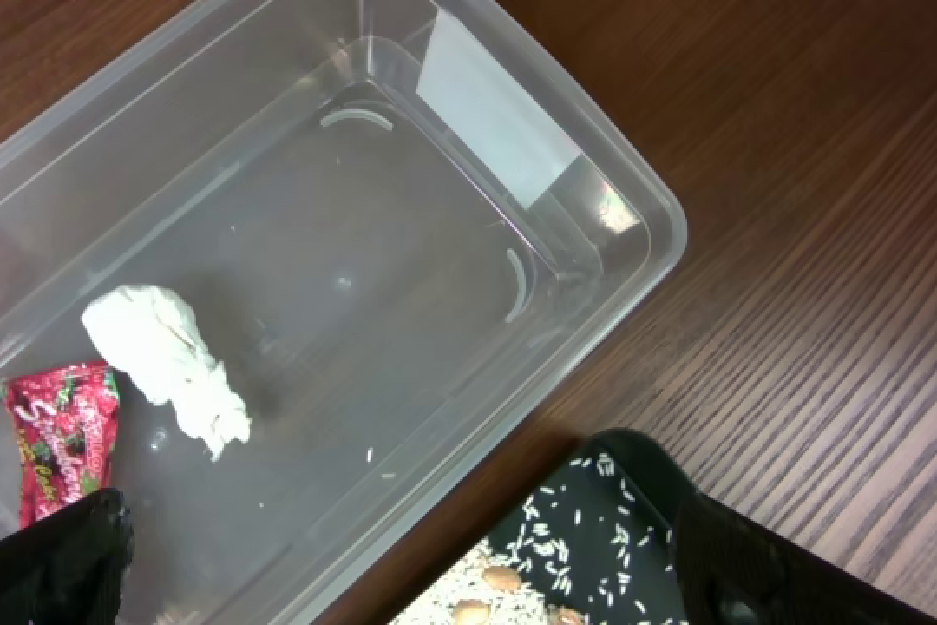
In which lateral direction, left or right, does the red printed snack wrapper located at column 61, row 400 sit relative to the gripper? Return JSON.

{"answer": "left"}

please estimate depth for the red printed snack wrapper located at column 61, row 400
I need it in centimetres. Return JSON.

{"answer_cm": 26.3}

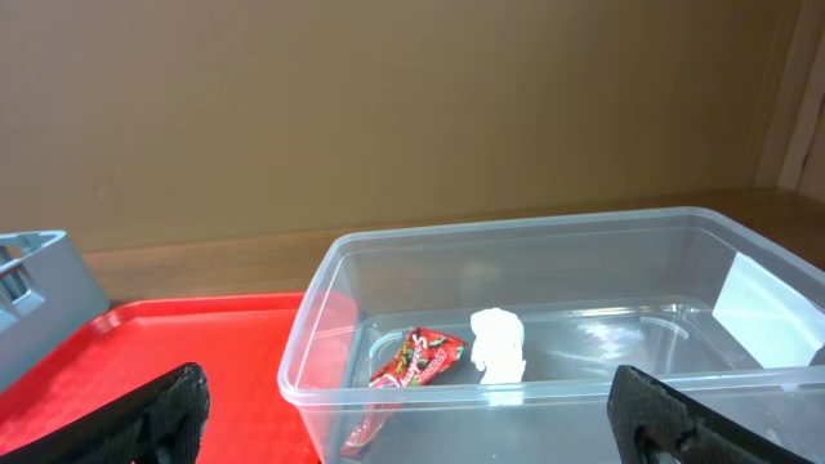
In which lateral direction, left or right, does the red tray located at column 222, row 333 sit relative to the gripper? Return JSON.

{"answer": "left"}

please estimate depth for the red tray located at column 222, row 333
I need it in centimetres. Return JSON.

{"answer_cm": 42.4}

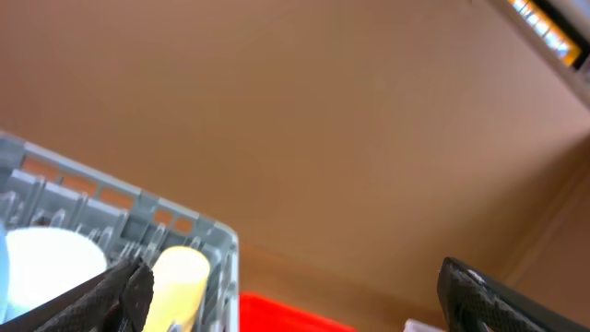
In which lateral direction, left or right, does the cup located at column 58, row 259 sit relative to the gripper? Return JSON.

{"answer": "left"}

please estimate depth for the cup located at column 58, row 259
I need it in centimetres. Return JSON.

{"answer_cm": 27.6}

